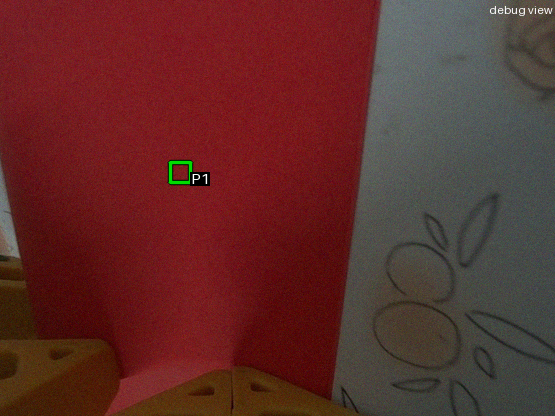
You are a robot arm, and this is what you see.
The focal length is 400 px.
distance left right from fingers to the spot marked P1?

1.1 cm left

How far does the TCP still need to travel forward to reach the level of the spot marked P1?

approx. 1.1 cm

